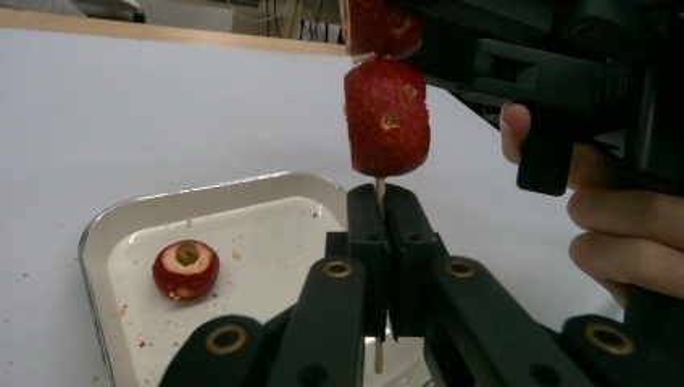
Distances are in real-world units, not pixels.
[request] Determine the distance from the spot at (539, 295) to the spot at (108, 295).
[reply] roughly 270 mm
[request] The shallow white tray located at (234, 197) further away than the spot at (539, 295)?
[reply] nope
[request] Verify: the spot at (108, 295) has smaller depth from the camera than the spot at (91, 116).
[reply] yep
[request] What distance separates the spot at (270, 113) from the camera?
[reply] roughly 324 mm
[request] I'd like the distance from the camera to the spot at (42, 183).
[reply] roughly 193 mm
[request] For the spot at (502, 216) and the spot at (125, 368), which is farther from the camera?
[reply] the spot at (502, 216)
